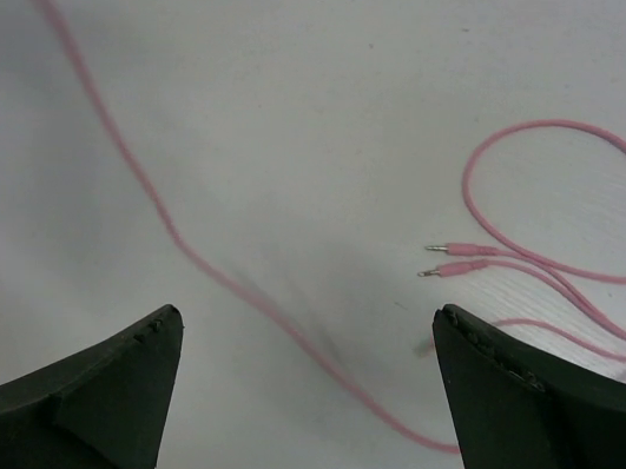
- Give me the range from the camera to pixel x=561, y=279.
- ~29.9 cm
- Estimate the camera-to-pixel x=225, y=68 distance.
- ~41.2 cm
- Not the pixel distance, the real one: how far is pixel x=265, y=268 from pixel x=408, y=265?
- ~11.1 cm
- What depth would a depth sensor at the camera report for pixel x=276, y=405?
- ~34.3 cm
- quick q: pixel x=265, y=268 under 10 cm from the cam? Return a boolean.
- False
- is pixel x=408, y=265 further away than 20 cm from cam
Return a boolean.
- True
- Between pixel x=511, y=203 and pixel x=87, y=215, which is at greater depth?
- Pixel x=87, y=215
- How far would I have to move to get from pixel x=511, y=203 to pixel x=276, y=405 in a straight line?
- ~22.3 cm
